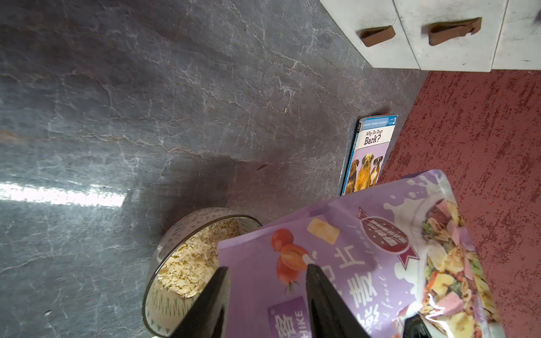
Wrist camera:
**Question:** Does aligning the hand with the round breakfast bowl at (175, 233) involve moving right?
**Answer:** no

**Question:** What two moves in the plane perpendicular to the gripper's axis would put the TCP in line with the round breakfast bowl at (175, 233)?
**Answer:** left 2.9 in; down 0.9 in

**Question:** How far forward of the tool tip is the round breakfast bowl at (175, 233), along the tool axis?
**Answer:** approximately 2.0 in

